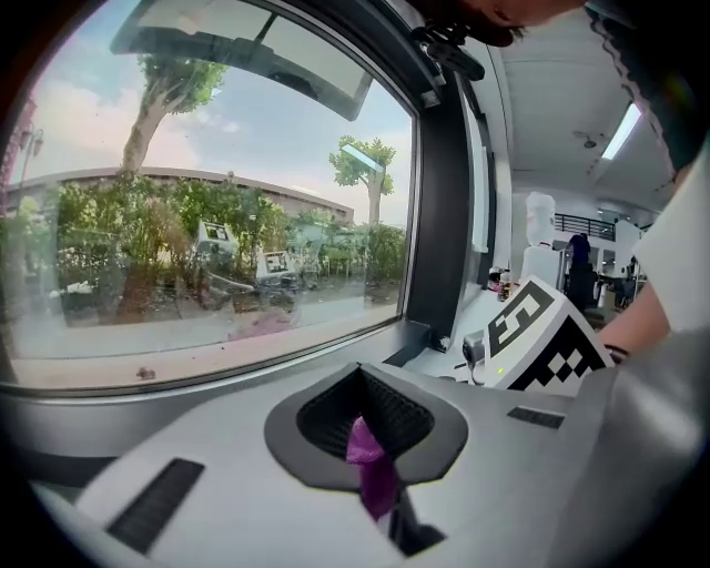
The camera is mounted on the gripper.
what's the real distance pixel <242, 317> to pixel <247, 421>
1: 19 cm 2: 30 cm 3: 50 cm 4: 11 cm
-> 4
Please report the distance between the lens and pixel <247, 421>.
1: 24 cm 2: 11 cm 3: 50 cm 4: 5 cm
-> 2
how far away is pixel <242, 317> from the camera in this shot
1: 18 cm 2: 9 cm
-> 1
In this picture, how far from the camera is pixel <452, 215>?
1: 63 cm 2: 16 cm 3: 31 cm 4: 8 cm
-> 3
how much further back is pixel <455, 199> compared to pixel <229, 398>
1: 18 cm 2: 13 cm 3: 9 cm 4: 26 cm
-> 1
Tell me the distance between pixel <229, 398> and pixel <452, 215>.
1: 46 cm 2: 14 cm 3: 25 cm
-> 1
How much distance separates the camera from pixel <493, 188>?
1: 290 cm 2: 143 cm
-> 2
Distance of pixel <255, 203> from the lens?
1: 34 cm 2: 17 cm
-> 2
